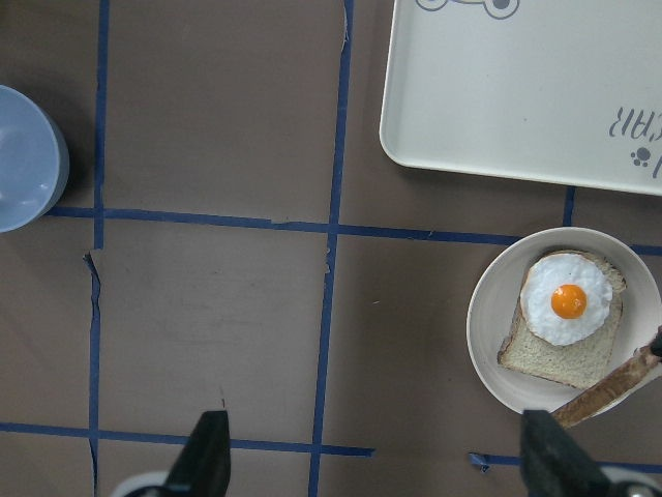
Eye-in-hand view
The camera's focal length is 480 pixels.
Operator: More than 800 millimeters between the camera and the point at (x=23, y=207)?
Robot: no
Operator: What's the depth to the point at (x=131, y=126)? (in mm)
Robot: Estimated at 482 millimeters.
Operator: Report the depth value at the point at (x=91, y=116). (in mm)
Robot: Approximately 480 millimeters.
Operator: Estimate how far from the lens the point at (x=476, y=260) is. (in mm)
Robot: 498 millimeters or so.
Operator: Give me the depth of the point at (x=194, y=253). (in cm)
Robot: About 49.5 centimeters from the camera.
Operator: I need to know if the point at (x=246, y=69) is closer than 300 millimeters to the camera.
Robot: no
